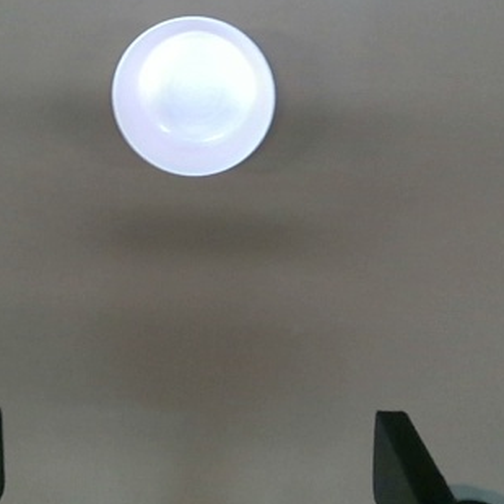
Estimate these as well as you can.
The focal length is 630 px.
Question: Estimate depth: the white bowl at 191,95.
(A) 50.9 centimeters
(B) 26.8 centimeters
Answer: (A) 50.9 centimeters

Question: Could a parallel gripper set to 6 centimeters close around the white bowl at 191,95?
(A) No
(B) Yes
Answer: (A) No

